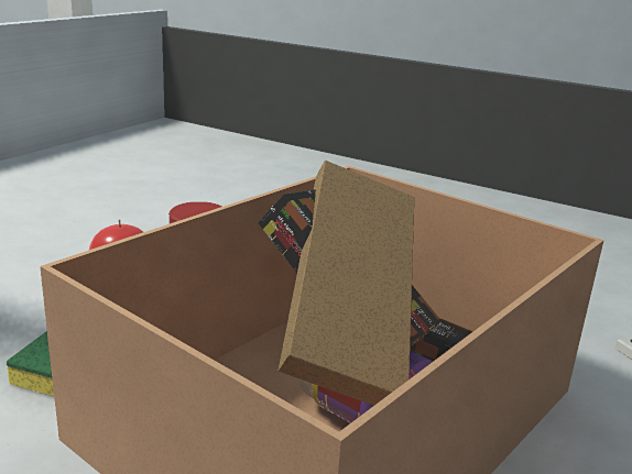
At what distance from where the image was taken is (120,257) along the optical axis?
60.8cm

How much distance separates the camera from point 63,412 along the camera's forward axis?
1.968 ft

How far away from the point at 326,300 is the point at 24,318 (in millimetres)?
416

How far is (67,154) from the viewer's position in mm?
1383

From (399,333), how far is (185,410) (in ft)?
0.63

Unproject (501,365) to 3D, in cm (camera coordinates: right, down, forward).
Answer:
(14.3, 9.9, 55.1)

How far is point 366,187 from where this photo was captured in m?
0.69

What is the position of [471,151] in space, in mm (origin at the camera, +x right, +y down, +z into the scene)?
(288, -159, 1328)

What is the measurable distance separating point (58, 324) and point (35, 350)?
0.16 metres

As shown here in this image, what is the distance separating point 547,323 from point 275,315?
31.3cm

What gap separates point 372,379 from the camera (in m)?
0.54

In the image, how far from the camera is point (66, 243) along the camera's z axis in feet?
3.28

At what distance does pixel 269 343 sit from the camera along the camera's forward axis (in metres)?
0.78

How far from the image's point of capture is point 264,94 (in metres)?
1.52

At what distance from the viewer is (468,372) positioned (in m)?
0.50

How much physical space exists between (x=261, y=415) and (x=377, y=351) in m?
0.16

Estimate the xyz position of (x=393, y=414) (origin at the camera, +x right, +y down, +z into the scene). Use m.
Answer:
(0.046, 0.106, 0.425)

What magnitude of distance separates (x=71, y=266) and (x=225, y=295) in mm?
194
